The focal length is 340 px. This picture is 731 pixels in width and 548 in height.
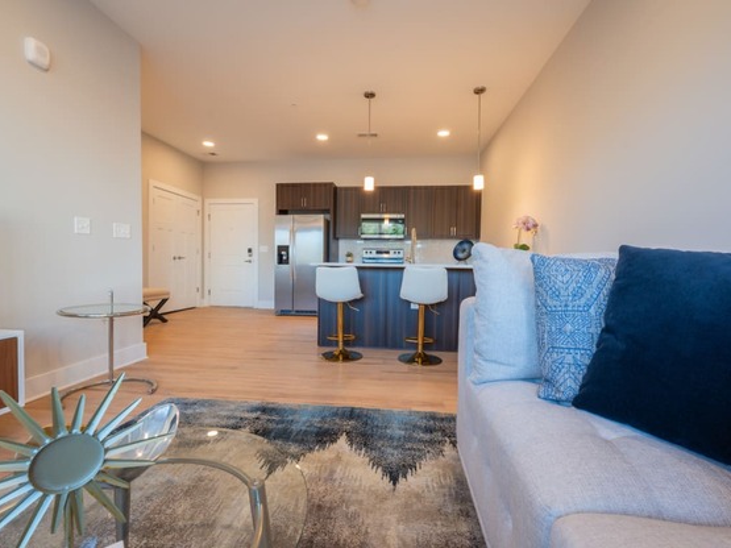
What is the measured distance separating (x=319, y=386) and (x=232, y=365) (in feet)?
3.15

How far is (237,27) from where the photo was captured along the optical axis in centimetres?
285

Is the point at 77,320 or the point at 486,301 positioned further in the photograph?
the point at 77,320

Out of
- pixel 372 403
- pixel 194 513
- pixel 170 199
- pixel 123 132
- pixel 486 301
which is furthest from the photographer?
pixel 170 199

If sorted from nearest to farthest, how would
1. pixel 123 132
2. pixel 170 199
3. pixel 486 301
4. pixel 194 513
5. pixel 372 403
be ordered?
1. pixel 194 513
2. pixel 486 301
3. pixel 372 403
4. pixel 123 132
5. pixel 170 199

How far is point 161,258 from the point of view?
5.64 m

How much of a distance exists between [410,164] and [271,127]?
2586mm

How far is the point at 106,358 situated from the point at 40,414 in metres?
0.82

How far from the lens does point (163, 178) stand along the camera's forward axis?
5.67 metres

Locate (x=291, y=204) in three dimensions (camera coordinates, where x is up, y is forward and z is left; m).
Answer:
(1.27, 6.26, 1.35)

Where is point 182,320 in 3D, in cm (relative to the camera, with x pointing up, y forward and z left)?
(-71, 521, 279)

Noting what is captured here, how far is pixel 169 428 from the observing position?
102 centimetres

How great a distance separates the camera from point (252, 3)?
258 centimetres

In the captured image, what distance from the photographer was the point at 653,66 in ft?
6.07

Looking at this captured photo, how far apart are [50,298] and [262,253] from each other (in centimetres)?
432

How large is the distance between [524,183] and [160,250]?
17.9 feet

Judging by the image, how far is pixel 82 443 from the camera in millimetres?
667

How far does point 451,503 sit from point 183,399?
1805mm

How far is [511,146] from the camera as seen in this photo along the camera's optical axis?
4.32 m

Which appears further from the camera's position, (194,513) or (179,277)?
(179,277)

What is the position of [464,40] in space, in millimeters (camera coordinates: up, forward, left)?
(2021, 2986, -850)

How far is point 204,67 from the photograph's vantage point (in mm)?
3472

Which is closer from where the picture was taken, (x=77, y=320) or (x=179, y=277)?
(x=77, y=320)
